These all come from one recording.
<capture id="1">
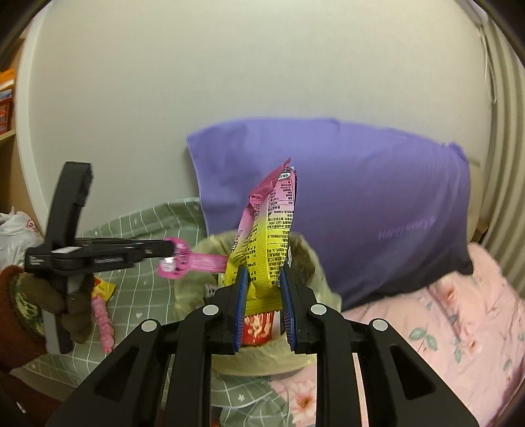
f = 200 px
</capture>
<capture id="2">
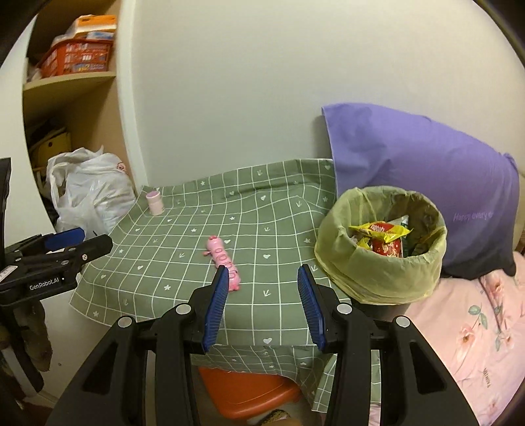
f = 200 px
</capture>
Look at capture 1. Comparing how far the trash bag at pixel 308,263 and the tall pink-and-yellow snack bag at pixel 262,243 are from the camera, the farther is the trash bag.
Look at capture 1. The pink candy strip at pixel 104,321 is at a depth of 27.9 cm.
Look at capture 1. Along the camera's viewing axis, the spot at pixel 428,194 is 48.4 cm out.
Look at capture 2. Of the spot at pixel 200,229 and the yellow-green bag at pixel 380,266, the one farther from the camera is the spot at pixel 200,229.
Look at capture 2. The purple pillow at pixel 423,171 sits 39.9 cm from the camera.
